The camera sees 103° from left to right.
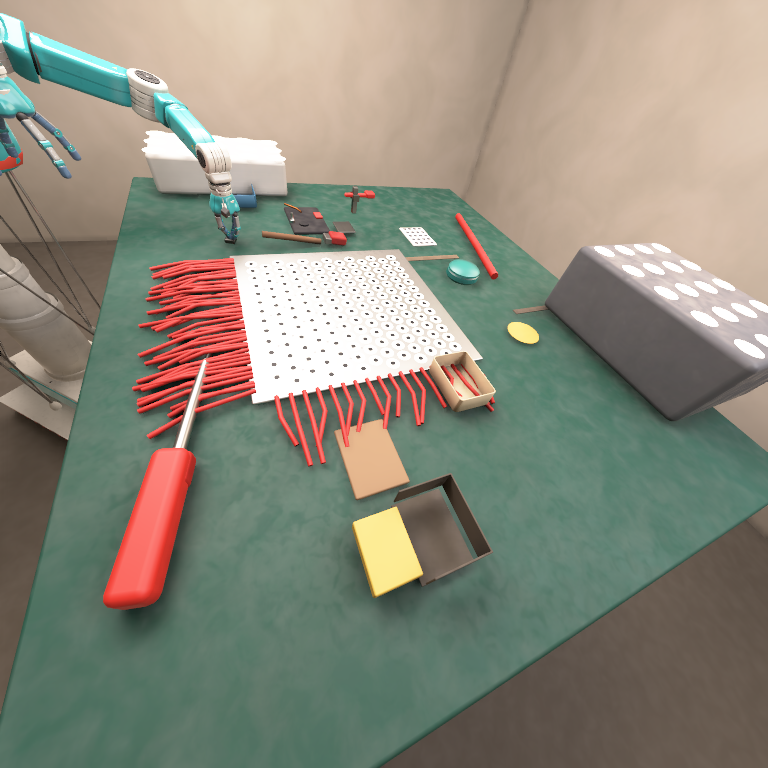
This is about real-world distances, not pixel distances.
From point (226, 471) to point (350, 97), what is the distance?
8.454 feet

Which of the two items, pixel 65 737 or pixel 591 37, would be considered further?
pixel 591 37

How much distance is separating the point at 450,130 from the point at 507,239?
1.690 m

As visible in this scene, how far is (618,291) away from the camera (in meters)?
0.844

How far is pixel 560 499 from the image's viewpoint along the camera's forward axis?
617 millimetres

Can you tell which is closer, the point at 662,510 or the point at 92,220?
the point at 662,510

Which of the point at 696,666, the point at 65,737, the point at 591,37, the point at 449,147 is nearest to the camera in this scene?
the point at 65,737

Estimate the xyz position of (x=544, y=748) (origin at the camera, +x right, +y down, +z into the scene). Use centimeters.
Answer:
(47.8, 108.7, 90.7)

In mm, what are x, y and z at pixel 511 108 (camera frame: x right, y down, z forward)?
(956, -2066, 2281)

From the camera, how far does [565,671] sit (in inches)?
40.51

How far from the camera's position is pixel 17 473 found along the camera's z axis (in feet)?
3.769

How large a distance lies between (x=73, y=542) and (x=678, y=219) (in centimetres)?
247.4

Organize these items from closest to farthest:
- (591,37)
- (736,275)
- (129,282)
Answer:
1. (129,282)
2. (736,275)
3. (591,37)

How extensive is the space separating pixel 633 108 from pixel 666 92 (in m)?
0.145

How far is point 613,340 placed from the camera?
0.880 m

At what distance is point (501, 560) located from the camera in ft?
1.726

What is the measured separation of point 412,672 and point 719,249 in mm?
2103

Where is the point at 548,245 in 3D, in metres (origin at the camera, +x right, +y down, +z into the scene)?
(1.198, -1.009, 2.216)

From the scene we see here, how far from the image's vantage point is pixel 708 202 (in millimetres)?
1430

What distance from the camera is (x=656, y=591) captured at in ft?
4.058

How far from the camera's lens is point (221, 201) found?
2.963 ft

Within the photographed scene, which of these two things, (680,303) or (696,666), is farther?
(696,666)

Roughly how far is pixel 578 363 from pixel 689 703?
123.1 centimetres
